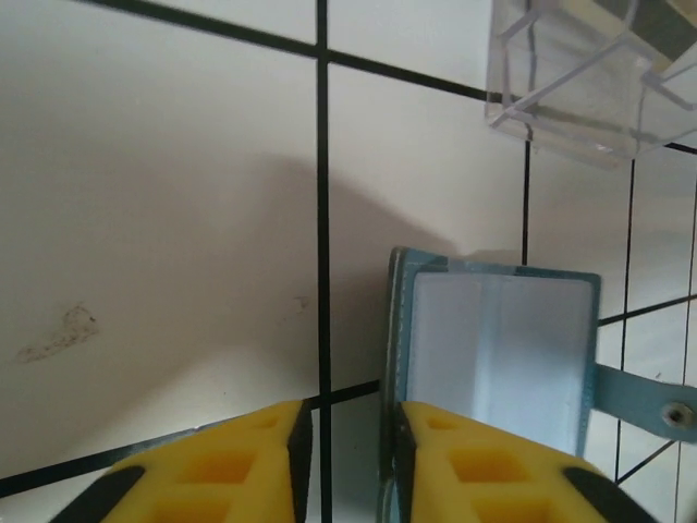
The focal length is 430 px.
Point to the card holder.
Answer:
(490, 361)

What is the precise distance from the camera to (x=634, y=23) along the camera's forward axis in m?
0.166

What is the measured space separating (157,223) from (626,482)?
30.6 centimetres

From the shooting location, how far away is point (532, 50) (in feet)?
0.570

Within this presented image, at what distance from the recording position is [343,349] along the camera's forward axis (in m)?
0.132

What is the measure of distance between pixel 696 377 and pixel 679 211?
13.3cm

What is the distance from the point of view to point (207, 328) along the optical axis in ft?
0.352

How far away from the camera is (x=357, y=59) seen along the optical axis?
5.00 inches

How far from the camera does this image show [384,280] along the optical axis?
13.9 cm

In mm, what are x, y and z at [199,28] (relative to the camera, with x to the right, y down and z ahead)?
(-35, -56, 101)

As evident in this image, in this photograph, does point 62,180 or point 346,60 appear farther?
point 346,60

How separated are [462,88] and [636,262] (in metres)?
0.167

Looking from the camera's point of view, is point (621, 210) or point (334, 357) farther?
point (621, 210)

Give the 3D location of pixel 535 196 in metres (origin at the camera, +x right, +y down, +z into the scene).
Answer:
(0.081, -0.029, 0.184)

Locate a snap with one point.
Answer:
(680,414)

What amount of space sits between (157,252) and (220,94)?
4.1 cm

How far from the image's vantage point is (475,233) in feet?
0.535

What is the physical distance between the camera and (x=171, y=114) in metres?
0.099

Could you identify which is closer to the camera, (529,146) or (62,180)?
(62,180)
